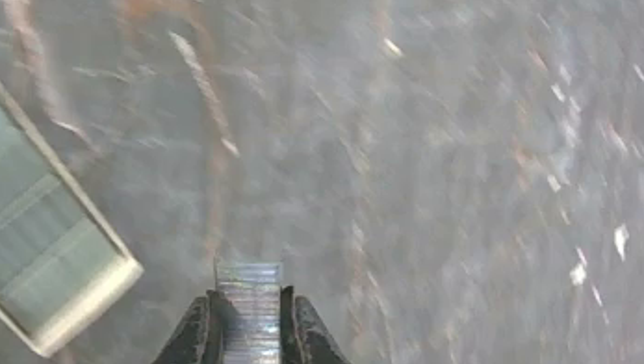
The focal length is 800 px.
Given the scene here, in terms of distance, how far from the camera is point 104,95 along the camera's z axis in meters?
0.179

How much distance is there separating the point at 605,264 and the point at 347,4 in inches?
6.32

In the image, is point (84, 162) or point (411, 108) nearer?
point (84, 162)

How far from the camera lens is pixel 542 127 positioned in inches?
10.68

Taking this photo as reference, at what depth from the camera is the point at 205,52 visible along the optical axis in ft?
0.629

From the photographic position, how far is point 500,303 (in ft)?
0.917

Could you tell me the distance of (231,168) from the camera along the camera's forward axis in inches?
8.00

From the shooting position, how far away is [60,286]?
0.181m

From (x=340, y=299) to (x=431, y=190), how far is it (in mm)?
44

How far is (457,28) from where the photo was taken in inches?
9.39

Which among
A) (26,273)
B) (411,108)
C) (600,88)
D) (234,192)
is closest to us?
(26,273)

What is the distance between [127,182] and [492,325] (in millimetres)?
148

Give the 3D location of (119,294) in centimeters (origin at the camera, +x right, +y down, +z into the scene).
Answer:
(-5.0, 2.7, 19.2)

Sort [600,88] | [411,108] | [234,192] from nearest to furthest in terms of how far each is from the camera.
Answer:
[234,192] < [411,108] < [600,88]

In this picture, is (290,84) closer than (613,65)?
Yes

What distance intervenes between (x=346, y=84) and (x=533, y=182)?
89 millimetres

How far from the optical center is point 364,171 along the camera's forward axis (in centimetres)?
23.0

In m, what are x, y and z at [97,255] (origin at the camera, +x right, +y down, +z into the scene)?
(-0.053, 0.017, 0.185)

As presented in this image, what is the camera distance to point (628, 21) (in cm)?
28.5

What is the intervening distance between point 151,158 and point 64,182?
22 mm

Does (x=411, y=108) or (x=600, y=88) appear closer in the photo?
(x=411, y=108)

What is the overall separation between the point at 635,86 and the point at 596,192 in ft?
0.131

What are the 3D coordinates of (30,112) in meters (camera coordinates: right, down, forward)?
(-0.063, -0.015, 0.170)
